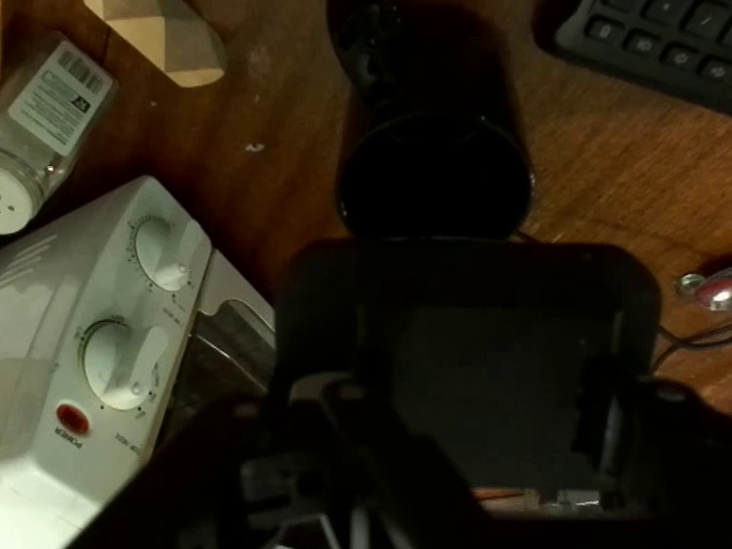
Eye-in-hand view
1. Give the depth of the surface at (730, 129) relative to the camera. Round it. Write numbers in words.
thirty-seven centimetres
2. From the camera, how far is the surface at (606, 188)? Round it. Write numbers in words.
thirty-nine centimetres
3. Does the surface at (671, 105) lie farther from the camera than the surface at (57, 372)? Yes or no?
yes
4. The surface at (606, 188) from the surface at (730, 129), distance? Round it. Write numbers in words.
seven centimetres
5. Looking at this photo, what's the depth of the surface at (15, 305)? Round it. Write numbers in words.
thirty-three centimetres
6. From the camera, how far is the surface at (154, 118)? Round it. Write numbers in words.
thirty-eight centimetres
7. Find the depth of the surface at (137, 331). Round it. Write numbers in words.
thirty-one centimetres
